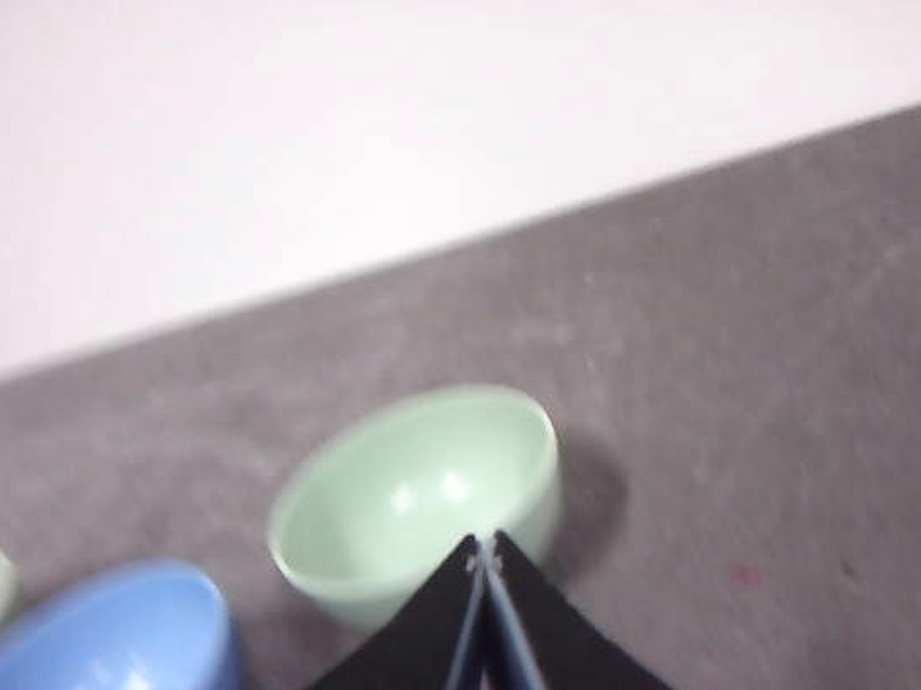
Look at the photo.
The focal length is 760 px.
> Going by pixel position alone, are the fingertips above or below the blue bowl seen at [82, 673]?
Above.
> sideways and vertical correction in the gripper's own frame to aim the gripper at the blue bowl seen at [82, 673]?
Left 0.187 m / down 0.173 m.
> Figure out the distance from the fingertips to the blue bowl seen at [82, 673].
0.308 m.
